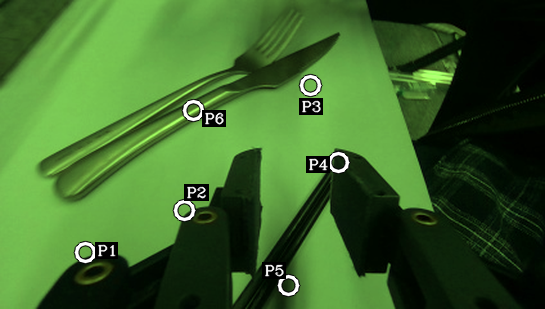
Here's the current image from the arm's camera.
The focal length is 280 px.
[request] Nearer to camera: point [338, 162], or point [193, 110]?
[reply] Point [338, 162]
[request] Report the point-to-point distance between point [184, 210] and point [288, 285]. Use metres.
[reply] Around 0.062 meters
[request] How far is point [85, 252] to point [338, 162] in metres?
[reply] Around 0.118 meters
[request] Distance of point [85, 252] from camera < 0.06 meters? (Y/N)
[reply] N
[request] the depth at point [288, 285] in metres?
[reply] Around 0.125 meters
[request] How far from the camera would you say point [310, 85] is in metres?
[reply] Around 0.202 meters
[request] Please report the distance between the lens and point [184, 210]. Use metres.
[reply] Around 0.140 meters
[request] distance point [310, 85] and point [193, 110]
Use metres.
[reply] Around 0.085 meters
